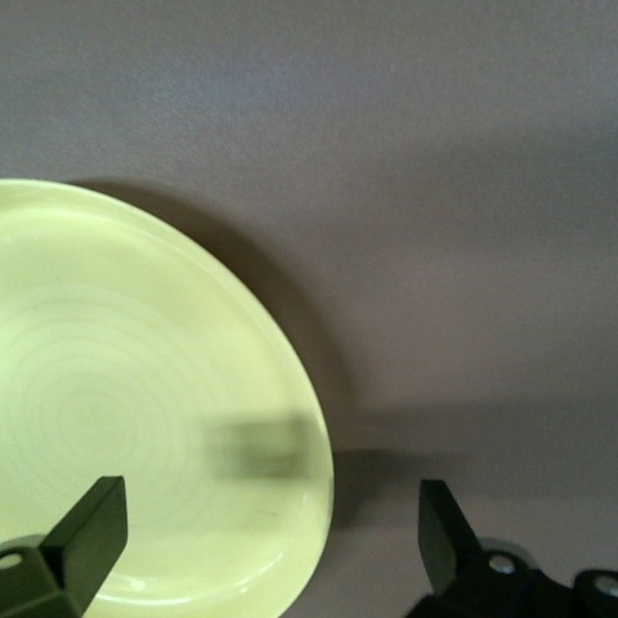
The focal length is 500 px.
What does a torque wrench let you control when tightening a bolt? How much turning force is applied
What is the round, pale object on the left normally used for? It is normally used for serving or holding food.
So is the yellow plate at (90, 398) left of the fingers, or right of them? The yellow plate at (90, 398)? left.
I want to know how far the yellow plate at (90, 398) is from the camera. It's roughly 17.5 centimeters from the lens.
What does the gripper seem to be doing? Reaching to grasp a plate's edge
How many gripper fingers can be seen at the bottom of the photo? Two fingers
